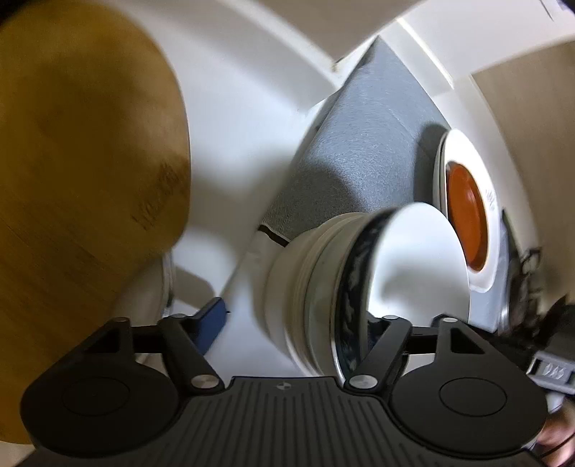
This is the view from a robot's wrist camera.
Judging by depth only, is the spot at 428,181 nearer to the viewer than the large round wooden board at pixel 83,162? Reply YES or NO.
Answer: NO.
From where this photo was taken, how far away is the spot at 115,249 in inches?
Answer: 5.2 inches.
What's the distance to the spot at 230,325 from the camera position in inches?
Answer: 6.7 inches.
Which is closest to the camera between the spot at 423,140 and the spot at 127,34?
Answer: The spot at 127,34.
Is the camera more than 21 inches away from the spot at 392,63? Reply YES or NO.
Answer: NO.
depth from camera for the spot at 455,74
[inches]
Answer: 10.7 inches.
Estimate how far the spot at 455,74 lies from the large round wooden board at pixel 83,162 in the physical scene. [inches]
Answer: 17.1 inches.
